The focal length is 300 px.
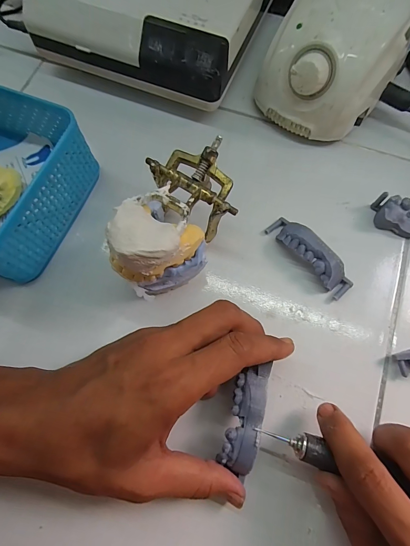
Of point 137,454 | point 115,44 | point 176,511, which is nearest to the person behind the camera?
point 137,454

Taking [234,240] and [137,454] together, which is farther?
[234,240]

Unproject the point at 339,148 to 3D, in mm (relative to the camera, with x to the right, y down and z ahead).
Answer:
(129, -120, 291)

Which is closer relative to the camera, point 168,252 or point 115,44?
point 168,252

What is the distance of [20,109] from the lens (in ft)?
0.824

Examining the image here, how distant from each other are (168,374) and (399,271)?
214mm

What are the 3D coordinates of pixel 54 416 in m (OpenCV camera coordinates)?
(-0.082, 0.078, 0.165)

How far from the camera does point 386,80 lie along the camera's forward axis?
269 millimetres

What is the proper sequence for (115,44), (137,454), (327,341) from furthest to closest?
(115,44) > (327,341) > (137,454)

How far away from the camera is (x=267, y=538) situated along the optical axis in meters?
0.199

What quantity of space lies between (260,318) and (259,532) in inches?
5.59

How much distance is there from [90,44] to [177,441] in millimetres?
340

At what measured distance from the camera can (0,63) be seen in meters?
0.326

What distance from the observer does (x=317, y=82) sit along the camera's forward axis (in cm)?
24.1

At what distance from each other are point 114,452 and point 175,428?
0.065 metres

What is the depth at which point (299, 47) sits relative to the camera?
0.247m

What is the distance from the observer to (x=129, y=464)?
0.538ft

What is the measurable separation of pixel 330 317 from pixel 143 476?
17.3 cm

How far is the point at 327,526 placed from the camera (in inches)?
7.86

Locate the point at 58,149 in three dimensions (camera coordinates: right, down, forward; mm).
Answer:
(-107, -90, 220)

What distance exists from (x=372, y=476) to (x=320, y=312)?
115 mm

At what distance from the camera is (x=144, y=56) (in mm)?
263

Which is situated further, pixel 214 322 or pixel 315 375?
pixel 315 375
